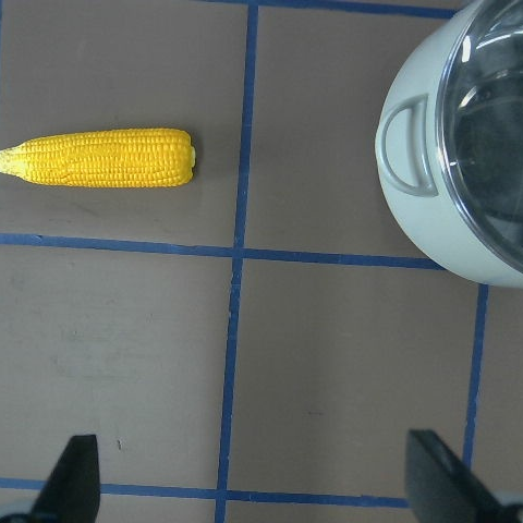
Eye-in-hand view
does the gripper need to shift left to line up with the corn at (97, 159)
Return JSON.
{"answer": true}

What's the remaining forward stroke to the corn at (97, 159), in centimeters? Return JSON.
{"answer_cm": 28.6}

